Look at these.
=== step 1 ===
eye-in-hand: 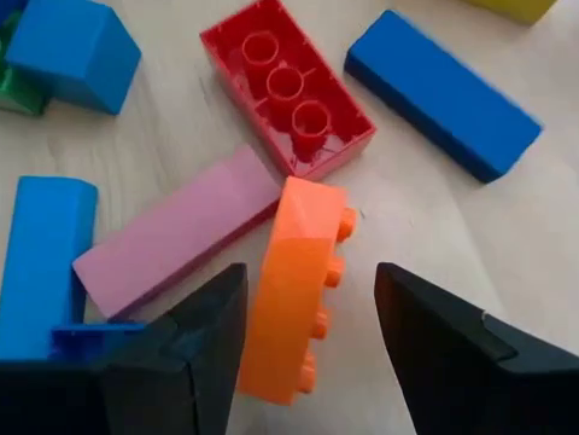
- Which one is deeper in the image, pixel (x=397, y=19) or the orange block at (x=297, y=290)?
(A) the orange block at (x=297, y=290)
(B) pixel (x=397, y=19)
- B
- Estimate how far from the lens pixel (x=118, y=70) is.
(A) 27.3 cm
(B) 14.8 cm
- B
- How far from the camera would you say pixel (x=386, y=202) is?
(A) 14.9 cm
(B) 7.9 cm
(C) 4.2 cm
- A
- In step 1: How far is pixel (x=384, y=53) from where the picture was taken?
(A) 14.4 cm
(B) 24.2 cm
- A
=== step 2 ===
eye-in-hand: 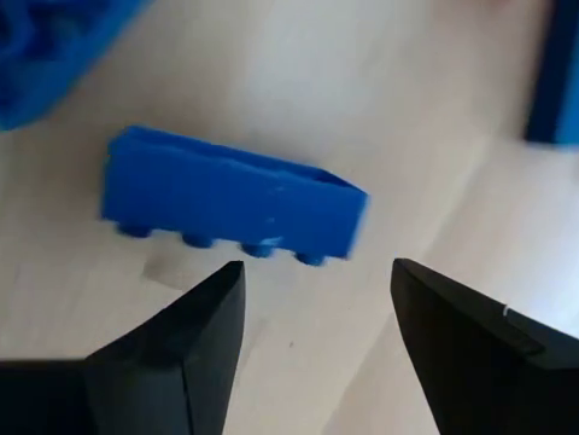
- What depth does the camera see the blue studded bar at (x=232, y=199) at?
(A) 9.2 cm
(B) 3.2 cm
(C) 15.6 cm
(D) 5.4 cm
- A
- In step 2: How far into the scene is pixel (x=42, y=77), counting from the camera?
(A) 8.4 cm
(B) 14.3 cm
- A
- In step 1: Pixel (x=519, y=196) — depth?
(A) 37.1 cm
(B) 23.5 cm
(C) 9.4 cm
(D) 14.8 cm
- D
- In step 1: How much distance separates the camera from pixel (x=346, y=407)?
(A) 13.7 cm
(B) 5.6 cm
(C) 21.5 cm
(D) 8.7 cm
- A
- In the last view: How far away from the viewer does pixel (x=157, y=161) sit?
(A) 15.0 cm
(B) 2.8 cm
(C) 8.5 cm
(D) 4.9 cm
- C
